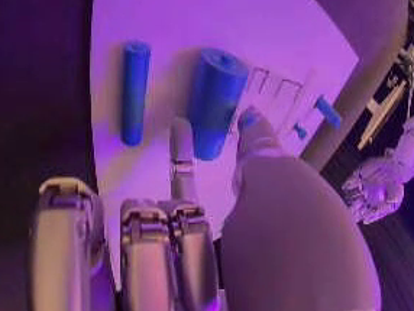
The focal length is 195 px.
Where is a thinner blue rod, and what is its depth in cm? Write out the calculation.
Pixel: (134, 90)
Edges: (128, 145), (137, 42)
Apparent span = √((137 − 128)² + (145 − 42)²) = 103 px
Actual span ≈ 4.9 cm
Distance from the camera = focal length × actual span ÷ apparent span = 195 × 4.9 ÷ 103 = 9.3 cm
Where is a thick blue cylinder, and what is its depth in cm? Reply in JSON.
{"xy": [214, 101], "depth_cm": 11.7}
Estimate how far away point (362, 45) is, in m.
0.250
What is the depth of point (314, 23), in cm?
15.9
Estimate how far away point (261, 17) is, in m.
0.126
